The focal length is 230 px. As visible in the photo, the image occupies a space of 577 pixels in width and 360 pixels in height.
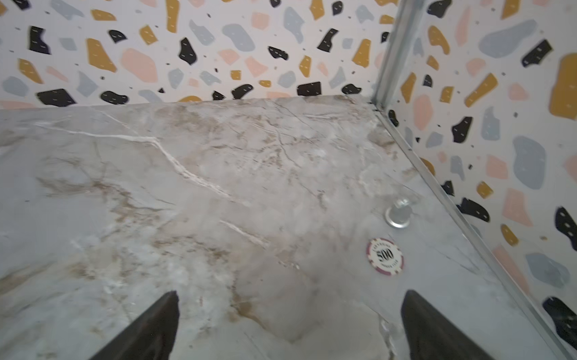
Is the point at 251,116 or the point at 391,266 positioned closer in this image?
the point at 391,266

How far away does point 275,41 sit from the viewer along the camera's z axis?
42.3 centimetres

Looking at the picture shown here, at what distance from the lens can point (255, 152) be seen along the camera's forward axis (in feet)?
1.18

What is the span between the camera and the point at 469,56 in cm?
32.2

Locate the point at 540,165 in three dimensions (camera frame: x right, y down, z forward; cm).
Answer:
(28.8, -1.6, 25.6)

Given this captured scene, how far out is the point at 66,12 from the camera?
35.2 cm

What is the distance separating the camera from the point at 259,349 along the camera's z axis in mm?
198

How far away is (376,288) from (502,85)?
11.38 inches

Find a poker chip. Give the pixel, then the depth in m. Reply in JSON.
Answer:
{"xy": [385, 256], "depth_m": 0.254}

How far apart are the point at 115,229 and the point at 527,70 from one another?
50.8 centimetres

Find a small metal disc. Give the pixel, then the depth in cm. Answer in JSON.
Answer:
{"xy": [398, 214], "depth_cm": 26.3}

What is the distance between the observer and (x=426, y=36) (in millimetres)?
393

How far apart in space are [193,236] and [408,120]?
1.456 ft

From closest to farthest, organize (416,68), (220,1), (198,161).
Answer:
(198,161)
(220,1)
(416,68)

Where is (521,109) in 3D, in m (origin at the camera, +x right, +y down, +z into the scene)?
(0.280, -0.079, 0.267)

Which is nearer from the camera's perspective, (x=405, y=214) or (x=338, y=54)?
(x=405, y=214)

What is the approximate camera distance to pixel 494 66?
29.1 cm

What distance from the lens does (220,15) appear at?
1.262ft

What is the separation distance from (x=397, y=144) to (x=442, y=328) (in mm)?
361
